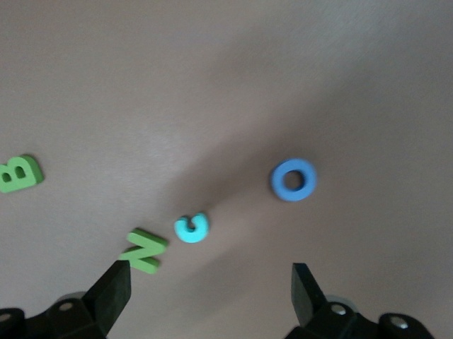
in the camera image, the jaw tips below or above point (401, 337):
above
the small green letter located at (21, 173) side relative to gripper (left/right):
left
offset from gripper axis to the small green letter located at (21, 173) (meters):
left 0.154 and up 0.057
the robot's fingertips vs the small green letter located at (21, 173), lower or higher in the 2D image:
lower
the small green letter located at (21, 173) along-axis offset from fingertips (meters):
0.056
